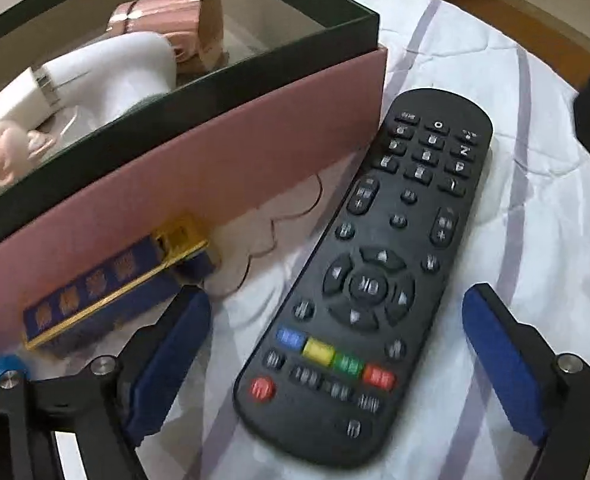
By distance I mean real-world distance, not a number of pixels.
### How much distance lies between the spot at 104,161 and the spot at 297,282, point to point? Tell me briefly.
Best guess: 7.0 centimetres.

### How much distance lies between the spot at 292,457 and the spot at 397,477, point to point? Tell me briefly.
Best guess: 3.3 centimetres.

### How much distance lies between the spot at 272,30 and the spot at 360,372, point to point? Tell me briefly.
Best guess: 15.9 centimetres.

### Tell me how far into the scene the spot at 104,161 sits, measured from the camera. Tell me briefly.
Approximately 8.9 centimetres.

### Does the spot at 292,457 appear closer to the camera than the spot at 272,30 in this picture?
Yep.

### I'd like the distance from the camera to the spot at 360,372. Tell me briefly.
10.2 centimetres, roughly.

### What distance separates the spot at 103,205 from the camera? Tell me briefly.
Approximately 9.8 centimetres.

